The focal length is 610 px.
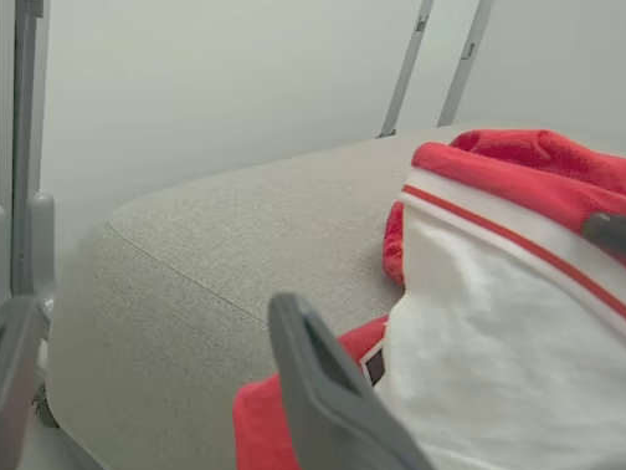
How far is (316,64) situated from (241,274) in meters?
0.831

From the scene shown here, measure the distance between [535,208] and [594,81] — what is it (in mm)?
1273

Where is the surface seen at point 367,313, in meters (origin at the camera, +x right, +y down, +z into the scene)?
(0.037, 0.056, 0.444)

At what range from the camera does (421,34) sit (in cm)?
156.0

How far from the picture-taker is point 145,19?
0.815m

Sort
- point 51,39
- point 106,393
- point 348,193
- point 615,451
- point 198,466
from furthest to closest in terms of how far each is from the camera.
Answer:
1. point 51,39
2. point 348,193
3. point 106,393
4. point 198,466
5. point 615,451

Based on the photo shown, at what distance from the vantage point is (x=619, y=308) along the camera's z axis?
8.71 inches

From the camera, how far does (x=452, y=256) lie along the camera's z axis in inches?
9.96

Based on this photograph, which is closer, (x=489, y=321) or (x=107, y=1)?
(x=489, y=321)

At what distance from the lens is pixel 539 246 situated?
23.6 centimetres

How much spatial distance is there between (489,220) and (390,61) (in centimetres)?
128.9

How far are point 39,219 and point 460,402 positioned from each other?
691 millimetres

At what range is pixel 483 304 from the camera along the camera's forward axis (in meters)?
0.241

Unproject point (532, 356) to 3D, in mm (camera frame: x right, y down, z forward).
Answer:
(75, 43, 231)

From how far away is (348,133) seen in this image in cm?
146.4

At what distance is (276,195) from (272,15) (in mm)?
553

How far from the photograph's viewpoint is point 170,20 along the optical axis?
0.857m

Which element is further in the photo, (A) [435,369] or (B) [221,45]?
(B) [221,45]

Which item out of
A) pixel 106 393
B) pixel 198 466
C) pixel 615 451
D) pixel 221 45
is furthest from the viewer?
pixel 221 45

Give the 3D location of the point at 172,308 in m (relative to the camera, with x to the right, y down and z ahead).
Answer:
(-0.110, 0.058, 0.470)

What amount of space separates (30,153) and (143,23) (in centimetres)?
23.9

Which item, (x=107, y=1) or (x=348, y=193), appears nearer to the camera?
(x=348, y=193)

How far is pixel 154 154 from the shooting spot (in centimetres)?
94.2
